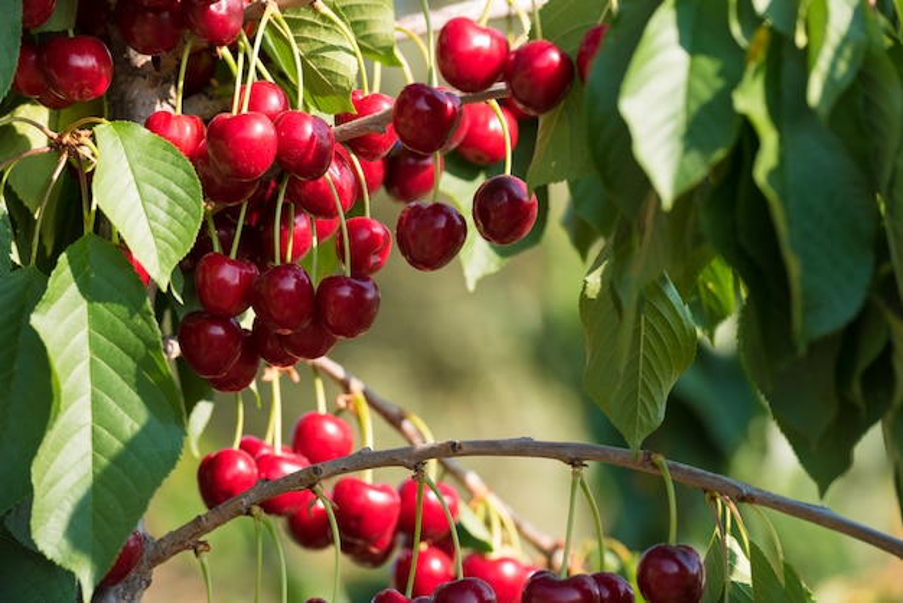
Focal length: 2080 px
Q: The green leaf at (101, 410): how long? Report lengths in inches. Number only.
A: 4.3
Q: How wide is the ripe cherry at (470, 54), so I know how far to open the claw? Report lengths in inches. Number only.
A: 0.9
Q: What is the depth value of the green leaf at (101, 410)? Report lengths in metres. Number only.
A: 0.634
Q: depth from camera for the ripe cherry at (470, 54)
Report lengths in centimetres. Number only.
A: 69.5
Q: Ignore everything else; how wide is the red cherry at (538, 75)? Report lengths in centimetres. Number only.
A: 2.3
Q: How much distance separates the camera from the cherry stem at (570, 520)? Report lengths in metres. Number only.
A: 0.693
